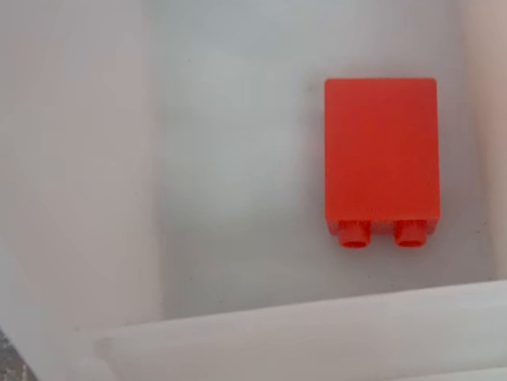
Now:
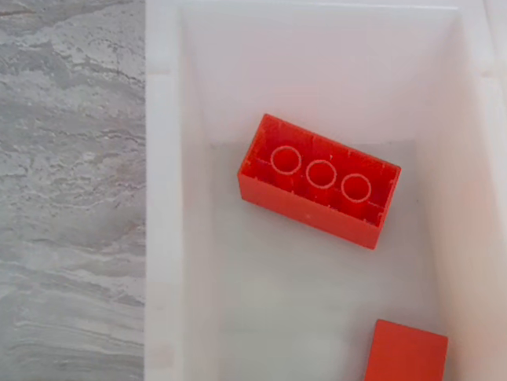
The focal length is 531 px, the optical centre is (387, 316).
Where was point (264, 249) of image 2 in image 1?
[212, 6]
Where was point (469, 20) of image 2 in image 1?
out of view
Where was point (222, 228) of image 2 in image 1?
out of view
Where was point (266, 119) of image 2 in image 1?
out of view
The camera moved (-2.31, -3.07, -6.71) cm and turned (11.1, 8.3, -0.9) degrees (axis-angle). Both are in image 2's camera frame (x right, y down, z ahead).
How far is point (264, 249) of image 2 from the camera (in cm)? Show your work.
Same point in image 1: (212, 6)
Lens distortion: small, but non-square pixels can throw off triangulation
Estimated depth ≈ 23.8 cm
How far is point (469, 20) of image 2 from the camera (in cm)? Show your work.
Same point in image 1: out of view, so can't triangulate
Estimated depth ≈ 19.5 cm
